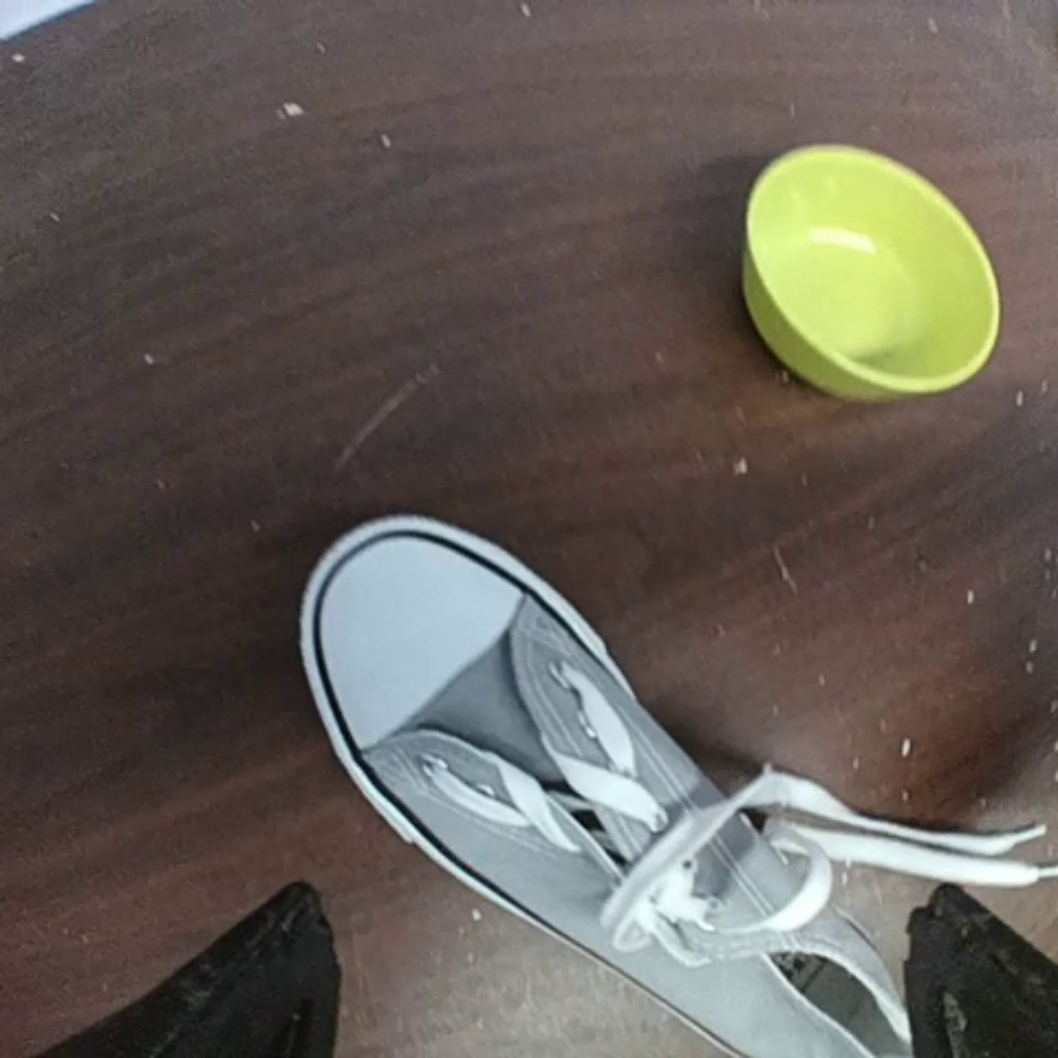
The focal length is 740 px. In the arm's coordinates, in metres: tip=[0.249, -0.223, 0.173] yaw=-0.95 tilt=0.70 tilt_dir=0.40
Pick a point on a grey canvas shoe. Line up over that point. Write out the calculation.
Grey canvas shoe: pixel (481, 715)
Spot straight below the gripper: (550, 837)
Offset right in the picture ≈ -0.020 m
Offset up in the picture ≈ 0.035 m
Picture right, in the arm's axes = (cos(yaw), sin(yaw)) = (cos(-0.95), sin(-0.95)) = (0.582, -0.813)
Picture up, in the arm's axes = (-sin(yaw), cos(yaw)) = (0.813, 0.582)
Move = offset right * picture right + offset up * picture up = -0.020 * (0.582, -0.813) + 0.035 * (0.813, 0.582) = (0.017, 0.037) m
New position = tip + move = (0.249, -0.223) + (0.017, 0.037) = (0.266, -0.186) m
Distance to move = sqrt(0.017^2 + 0.037^2) = 0.041 m
Lined up before the move (within 0.02 m)? 0.041 >= 0.02, so no
